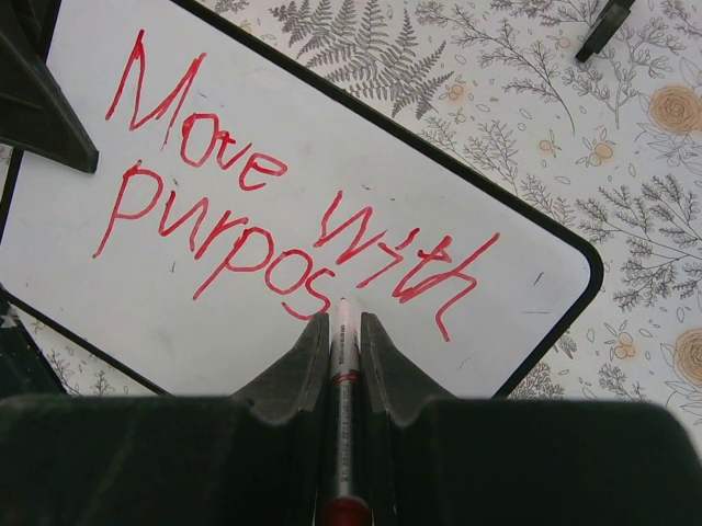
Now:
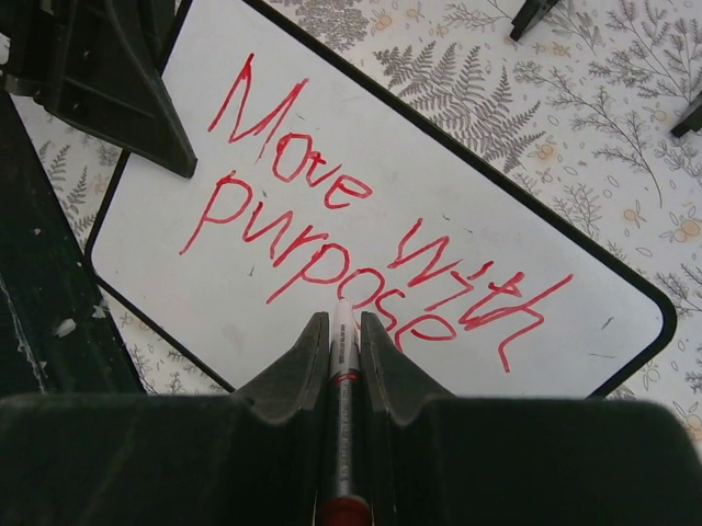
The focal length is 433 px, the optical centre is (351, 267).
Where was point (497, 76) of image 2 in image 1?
[399, 20]
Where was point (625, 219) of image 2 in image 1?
[541, 150]
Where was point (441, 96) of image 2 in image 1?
[345, 48]
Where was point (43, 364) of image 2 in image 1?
out of view
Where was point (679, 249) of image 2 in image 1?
[595, 173]
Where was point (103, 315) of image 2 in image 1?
[13, 324]
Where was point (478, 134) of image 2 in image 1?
[387, 82]
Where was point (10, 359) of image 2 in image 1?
out of view
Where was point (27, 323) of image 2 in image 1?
out of view
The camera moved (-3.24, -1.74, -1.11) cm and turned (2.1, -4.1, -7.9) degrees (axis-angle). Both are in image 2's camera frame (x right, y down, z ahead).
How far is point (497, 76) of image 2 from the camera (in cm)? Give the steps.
Match in image 1: (399, 20)
Lens distortion: small
Without the rotation = (399, 20) rotated by (-2.1, 4.1, 7.9) degrees = (462, 48)
Parallax in x = 462 - 497 = -35 px
Pixels from centre = 462 - 351 = 111 px
Depth = (focal length × move right - pixels from centre × move ahead) / parallax = (433 × (-3.24) - 111 × (-1.11)) / (-35) = (-1402.92 - (-123.21)) / (-35) = -1279.71 / (-35) = 36.6 cm
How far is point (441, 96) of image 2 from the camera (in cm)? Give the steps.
Match in image 1: (345, 48)
Lens distortion: small
Without the rotation = (345, 48) rotated by (-2.1, 4.1, 7.9) degrees = (404, 70)
Parallax in x = 404 - 441 = -37 px
Pixels from centre = 404 - 351 = 53 px
Depth = (focal length × move right - pixels from centre × move ahead) / parallax = (433 × (-3.24) - 53 × (-1.11)) / (-37) = (-1402.92 - (-58.83)) / (-37) = -1344.09 / (-37) = 36.3 cm
